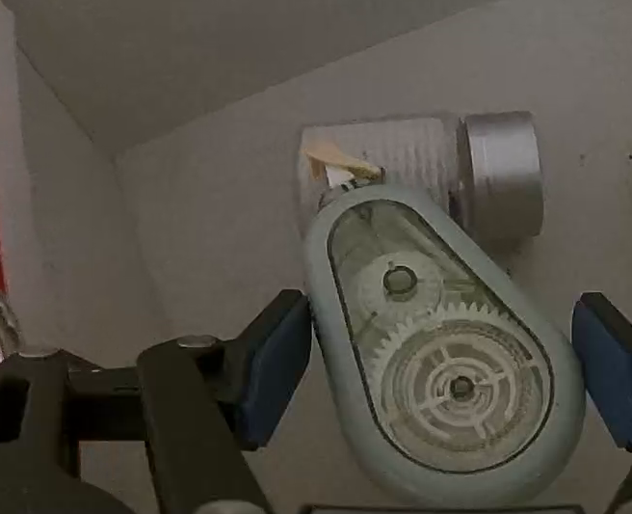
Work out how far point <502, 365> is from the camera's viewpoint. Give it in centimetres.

Maybe 13 cm.

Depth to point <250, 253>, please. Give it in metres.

I'd say 0.24 m.

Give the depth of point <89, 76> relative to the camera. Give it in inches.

Point <89, 76> sits about 9 in away.

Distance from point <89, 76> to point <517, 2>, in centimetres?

I'd say 16 cm.

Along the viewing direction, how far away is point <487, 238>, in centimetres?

I'd say 20 cm.

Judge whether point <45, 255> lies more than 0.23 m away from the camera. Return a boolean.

False

